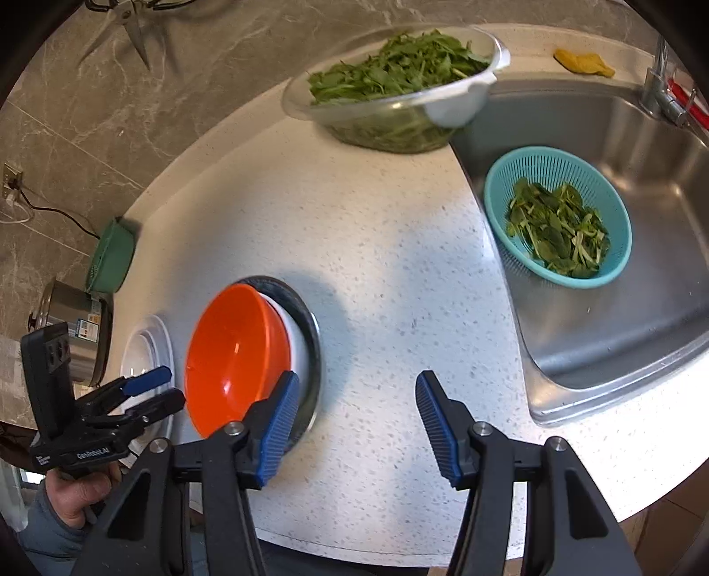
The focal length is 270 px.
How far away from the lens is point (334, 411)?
212 mm

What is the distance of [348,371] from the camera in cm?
21.7

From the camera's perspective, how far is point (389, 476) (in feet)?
0.59

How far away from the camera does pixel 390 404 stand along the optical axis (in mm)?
197

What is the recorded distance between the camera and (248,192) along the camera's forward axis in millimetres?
346

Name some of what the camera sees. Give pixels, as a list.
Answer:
- orange bowl [235,355]
- green basket [111,257]
- metal pot [75,337]
- steel sink [621,332]

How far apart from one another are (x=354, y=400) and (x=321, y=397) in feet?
0.10

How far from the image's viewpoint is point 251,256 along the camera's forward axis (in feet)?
0.99

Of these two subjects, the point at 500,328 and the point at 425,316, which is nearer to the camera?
the point at 500,328

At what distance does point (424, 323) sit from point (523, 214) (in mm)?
339

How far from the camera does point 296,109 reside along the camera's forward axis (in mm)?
212

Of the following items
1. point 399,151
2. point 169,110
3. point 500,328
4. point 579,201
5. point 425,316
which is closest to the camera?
point 500,328

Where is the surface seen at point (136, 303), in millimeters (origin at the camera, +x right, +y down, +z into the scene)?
(-452, 0, 426)

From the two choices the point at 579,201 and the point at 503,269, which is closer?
the point at 503,269

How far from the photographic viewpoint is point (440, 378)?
0.616 feet

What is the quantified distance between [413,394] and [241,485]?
0.15 meters

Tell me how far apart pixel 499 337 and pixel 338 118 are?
0.22 meters

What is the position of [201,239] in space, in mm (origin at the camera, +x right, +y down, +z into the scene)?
(-240, -100, 366)
